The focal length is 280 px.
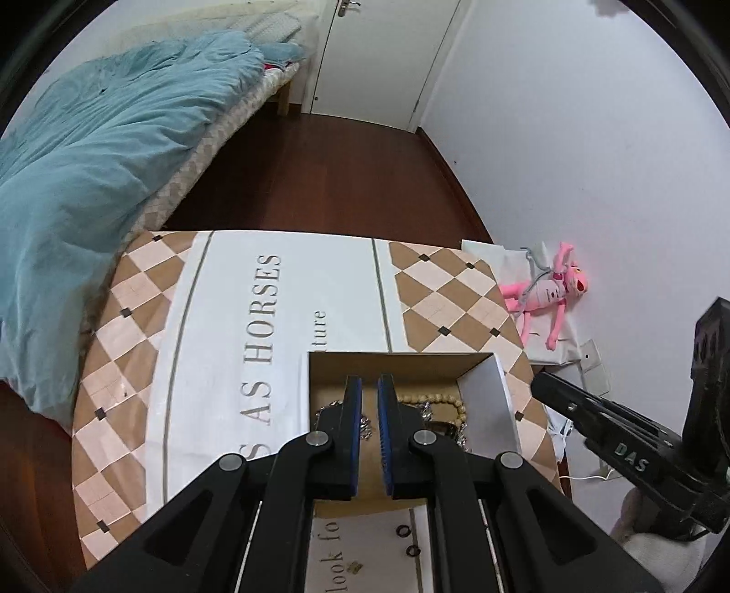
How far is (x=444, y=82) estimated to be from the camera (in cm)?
147.6

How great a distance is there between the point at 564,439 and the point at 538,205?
81.5 cm

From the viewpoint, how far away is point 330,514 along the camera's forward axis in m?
0.145

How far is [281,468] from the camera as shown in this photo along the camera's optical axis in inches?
2.29

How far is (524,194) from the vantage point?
3.087ft

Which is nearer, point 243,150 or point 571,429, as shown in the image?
point 571,429

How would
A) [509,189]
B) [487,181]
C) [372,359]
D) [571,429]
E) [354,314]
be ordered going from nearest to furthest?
1. [372,359]
2. [354,314]
3. [571,429]
4. [509,189]
5. [487,181]

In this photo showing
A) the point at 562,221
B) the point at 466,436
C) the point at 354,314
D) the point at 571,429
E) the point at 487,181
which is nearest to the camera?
the point at 466,436

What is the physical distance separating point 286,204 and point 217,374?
0.992 metres

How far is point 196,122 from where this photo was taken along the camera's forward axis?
1.249ft

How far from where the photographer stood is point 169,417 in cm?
19.8

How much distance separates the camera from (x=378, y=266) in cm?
36.8

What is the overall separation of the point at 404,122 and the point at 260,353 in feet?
7.485

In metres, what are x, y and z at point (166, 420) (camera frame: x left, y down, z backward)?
(0.185, 0.102, -0.196)

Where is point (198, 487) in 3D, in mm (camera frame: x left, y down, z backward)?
(39, 41, -47)

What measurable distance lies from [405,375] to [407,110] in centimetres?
225.5

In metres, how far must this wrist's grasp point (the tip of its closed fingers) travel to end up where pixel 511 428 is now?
0.165

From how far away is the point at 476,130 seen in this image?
1228 millimetres

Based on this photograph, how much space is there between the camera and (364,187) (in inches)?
50.38

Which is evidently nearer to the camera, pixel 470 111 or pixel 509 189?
pixel 509 189

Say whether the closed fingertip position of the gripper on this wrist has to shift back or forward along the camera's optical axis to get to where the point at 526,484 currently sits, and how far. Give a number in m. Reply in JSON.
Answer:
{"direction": "back", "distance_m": 0.080}

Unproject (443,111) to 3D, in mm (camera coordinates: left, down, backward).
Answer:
(-534, -1392, -1556)

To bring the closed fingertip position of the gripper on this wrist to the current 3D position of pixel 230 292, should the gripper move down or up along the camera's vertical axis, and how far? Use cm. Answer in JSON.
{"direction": "up", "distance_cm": 5.5}

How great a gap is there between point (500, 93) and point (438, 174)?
71.1cm

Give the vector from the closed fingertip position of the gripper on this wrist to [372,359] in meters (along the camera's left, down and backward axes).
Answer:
(-0.005, 0.005, -0.093)

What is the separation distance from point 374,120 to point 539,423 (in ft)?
7.494

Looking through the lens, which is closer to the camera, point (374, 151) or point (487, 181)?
point (487, 181)
